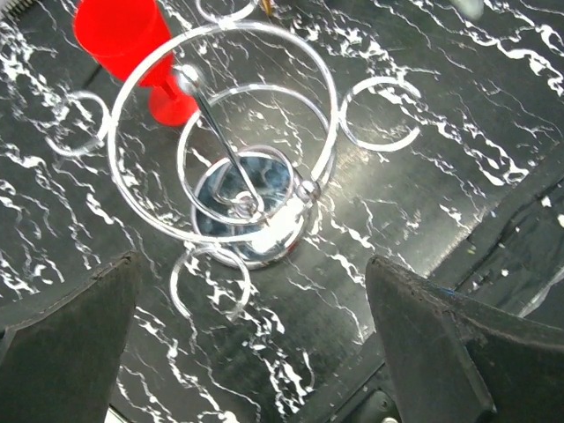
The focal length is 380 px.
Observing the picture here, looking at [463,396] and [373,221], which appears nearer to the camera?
[463,396]

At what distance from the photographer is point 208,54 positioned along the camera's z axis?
0.521m

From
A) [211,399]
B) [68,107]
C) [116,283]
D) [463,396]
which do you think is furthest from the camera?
[68,107]

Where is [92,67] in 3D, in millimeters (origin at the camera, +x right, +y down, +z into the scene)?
(-273, -207, 529)

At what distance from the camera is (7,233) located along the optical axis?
0.481 meters

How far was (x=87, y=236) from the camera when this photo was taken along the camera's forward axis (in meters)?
0.474

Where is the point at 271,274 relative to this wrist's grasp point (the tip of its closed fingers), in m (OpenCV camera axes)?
(0.000, 0.055, 0.303)

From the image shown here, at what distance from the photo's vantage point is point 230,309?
445 mm

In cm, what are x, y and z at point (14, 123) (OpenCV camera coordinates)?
(-38.2, -12.6, 51.7)

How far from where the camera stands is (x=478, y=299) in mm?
435

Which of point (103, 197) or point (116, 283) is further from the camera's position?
point (103, 197)

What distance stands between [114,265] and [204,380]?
354mm

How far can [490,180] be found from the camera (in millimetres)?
461

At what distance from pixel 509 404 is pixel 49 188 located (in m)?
0.555

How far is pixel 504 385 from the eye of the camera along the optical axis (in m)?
0.069

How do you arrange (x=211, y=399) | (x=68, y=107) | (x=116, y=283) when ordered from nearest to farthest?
(x=116, y=283), (x=211, y=399), (x=68, y=107)

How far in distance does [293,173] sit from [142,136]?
0.213m

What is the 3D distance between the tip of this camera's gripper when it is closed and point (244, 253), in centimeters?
30.1

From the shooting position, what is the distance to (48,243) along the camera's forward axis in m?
0.475

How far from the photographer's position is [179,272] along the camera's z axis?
0.457 metres

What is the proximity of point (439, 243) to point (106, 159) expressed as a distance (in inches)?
17.01

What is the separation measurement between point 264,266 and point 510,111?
1.155 feet

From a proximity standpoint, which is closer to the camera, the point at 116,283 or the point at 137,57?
the point at 116,283

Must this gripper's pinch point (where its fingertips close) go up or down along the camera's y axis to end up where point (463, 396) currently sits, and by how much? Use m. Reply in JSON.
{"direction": "down", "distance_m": 0.020}

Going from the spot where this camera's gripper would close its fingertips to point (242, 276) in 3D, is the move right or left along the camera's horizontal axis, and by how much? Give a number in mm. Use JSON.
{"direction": "left", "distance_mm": 35}

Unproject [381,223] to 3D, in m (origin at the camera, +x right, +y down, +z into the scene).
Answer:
(0.116, 0.014, 0.457)

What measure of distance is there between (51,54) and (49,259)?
305mm
